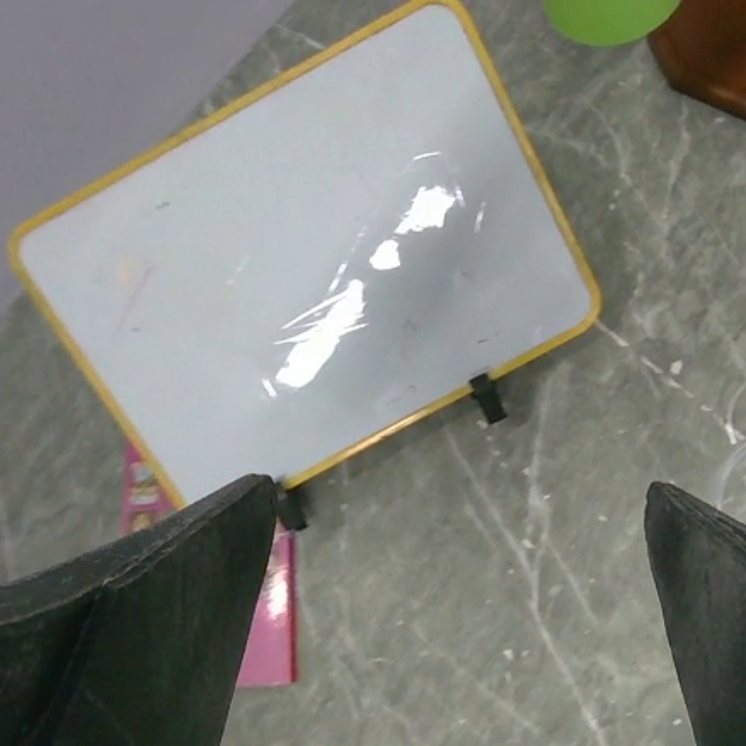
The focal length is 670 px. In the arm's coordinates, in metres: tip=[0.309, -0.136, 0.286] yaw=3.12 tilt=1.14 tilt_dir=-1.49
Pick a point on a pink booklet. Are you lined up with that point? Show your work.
Pink booklet: at (268, 665)
Going straight down, the gripper lands at: (572, 555)
Offset right in the picture ≈ -0.198 m
Offset up in the picture ≈ -0.069 m
Picture right, in the arm's axes = (cos(yaw), sin(yaw)) = (cos(3.12), sin(3.12)) = (-1.000, 0.022)
Picture up, in the arm's axes = (-sin(yaw), cos(yaw)) = (-0.022, -1.000)
Move = offset right · picture right + offset up · picture up = -0.198 · (-1.000, 0.022) + (-0.069) · (-0.022, -1.000) = (0.200, 0.065) m
New position = tip + move = (0.309, -0.136) + (0.200, 0.065) = (0.509, -0.071) m
Length of the move = √(0.200² + 0.065²) = 0.210 m
Lined up (within 0.02 m)? 0.210 ≥ 0.02, so no
